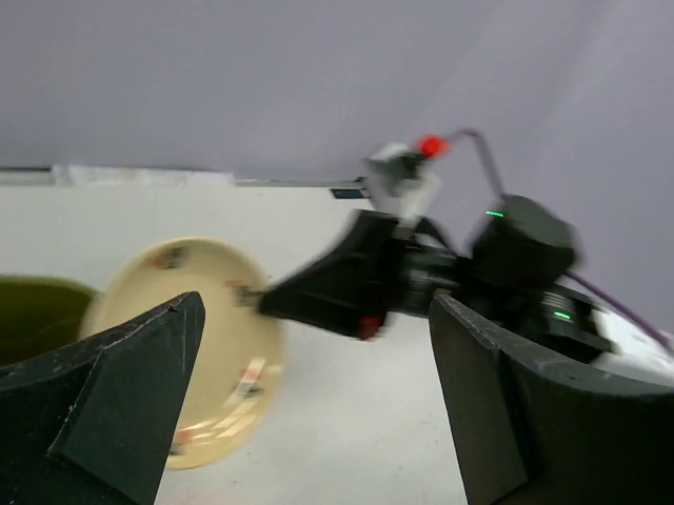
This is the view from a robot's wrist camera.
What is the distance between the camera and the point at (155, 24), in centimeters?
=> 54.8 centimeters
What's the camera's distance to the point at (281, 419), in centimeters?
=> 58.9 centimeters
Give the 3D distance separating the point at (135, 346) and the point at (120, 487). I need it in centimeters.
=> 3.1 centimeters
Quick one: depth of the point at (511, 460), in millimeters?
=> 82 millimeters
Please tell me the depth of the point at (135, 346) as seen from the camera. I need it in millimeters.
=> 99 millimeters
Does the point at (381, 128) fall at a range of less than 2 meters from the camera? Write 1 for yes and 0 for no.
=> 1
